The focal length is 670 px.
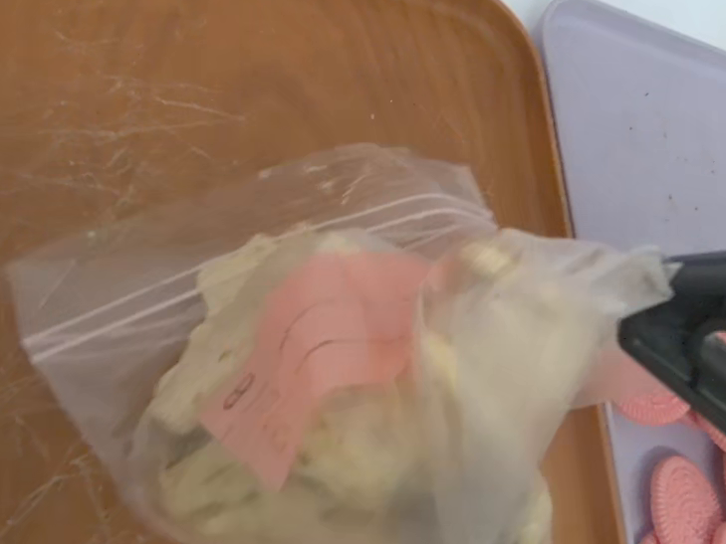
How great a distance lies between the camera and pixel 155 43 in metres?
0.215

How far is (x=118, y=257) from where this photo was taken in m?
0.192

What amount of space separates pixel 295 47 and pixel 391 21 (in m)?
0.044

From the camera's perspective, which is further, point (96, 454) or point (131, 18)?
point (131, 18)

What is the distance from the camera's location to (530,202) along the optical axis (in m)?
0.260

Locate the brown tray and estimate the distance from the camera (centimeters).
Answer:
(4, 47), 19.7 centimeters

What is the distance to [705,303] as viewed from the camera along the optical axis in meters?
0.111

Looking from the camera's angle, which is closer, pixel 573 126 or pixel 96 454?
pixel 96 454

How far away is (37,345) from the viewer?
0.179 meters

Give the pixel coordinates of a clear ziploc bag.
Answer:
(346, 377)

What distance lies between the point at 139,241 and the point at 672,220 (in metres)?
0.229

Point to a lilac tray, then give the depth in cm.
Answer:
[676,128], 31.9 cm

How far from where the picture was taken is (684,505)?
24.0 cm

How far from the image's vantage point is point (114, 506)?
0.575 feet

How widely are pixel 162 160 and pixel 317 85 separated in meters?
0.059

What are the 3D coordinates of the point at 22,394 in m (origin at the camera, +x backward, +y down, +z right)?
(-0.175, 0.025, -0.076)

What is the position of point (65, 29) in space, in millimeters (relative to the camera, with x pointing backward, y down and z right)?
(-205, -66, -82)

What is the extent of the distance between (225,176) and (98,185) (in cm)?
3.4

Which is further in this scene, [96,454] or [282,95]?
[282,95]

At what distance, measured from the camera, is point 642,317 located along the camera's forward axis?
0.372 feet
